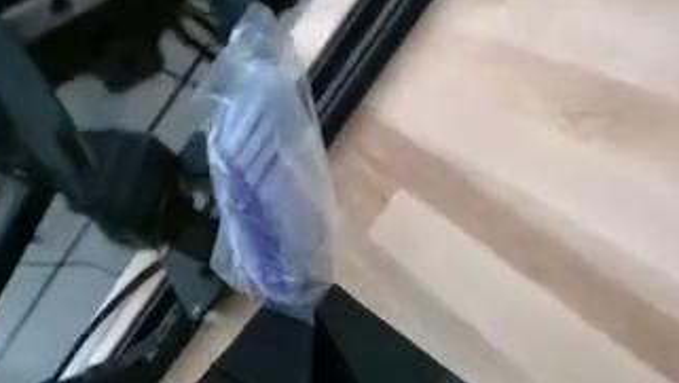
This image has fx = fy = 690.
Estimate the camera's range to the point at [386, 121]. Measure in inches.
approx. 22.9 inches

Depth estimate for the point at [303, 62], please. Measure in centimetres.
approx. 70.0 centimetres

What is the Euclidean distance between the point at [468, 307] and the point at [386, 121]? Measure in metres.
approx. 0.192 metres

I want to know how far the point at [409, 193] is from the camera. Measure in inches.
approx. 20.7 inches

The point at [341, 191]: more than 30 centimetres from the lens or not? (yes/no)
yes

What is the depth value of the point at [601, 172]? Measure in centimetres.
approx. 43.0 centimetres

